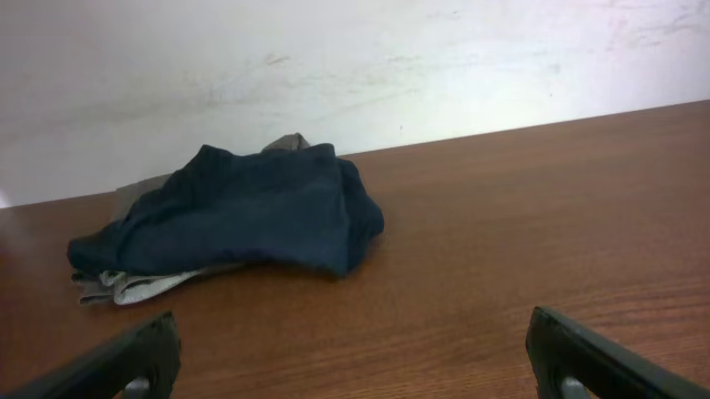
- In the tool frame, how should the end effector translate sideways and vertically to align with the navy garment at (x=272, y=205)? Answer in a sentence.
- Shift 88 mm to the left and 101 mm down.
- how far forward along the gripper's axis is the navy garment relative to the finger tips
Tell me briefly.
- Roughly 270 mm.
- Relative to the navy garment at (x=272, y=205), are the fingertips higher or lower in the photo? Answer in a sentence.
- The fingertips are lower in the photo.
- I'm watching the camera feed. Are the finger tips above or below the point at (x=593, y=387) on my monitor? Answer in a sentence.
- The finger tips appear above the point at (x=593, y=387) in the image.
